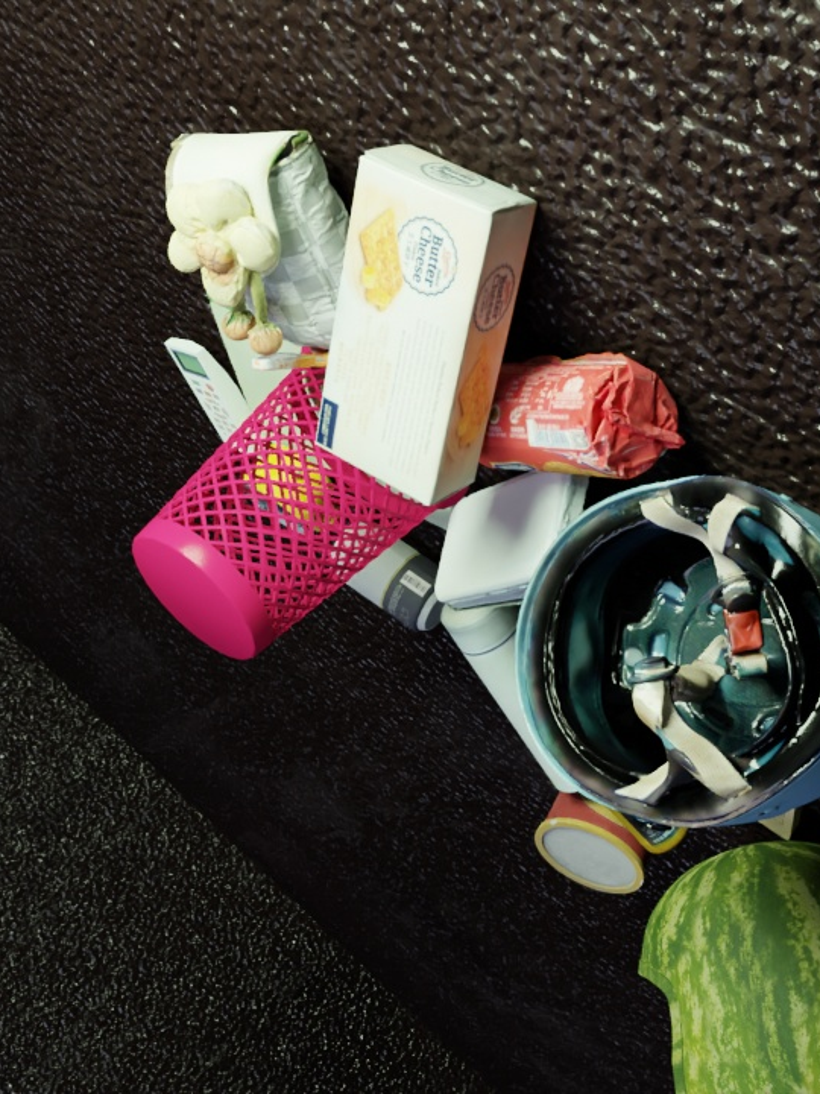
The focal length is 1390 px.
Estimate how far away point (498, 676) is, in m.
1.27
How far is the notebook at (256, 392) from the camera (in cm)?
122.5
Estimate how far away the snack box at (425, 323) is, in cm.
90.7
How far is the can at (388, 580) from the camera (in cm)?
132.5
